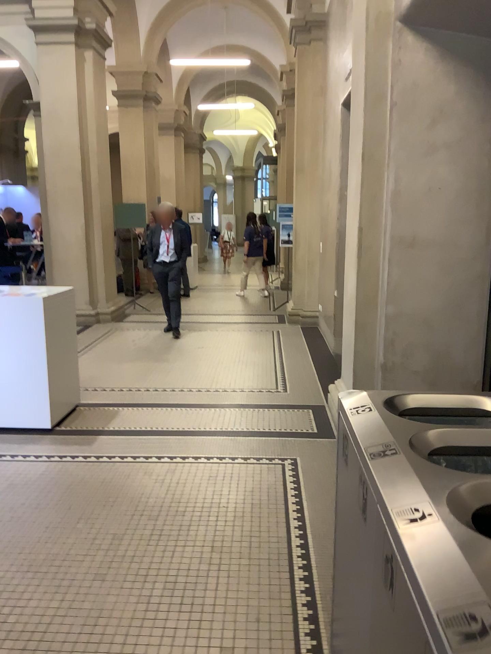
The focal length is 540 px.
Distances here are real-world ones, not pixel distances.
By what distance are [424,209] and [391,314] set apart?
0.72 m

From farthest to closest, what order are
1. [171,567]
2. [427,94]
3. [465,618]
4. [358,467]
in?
[427,94] > [171,567] > [358,467] > [465,618]

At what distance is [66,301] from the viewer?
4.20 meters

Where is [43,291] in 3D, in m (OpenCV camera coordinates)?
(-1.47, -0.21, 3.98)

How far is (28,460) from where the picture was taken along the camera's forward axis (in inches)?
138

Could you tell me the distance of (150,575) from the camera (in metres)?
2.36

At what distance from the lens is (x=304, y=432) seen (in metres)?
3.99

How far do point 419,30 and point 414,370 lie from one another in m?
2.12

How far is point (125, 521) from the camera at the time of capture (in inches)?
109

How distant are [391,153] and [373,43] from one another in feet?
2.35

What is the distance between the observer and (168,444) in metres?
3.76

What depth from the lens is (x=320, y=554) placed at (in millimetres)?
2305

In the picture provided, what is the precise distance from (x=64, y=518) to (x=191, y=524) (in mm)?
666

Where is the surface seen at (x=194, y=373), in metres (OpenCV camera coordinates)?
(-0.46, 0.49, 4.97)

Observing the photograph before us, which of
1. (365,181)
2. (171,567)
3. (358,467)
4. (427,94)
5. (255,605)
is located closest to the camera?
(358,467)

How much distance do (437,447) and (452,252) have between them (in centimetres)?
247

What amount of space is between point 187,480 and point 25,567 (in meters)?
1.02

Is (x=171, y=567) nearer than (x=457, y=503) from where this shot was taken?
No

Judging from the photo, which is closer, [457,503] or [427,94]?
[457,503]

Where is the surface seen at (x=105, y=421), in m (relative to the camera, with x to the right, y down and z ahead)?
(-1.08, 0.79, 4.19)

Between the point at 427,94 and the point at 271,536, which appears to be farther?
the point at 427,94

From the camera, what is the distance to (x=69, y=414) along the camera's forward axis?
14.0 feet

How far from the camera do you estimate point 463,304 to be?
3506 mm
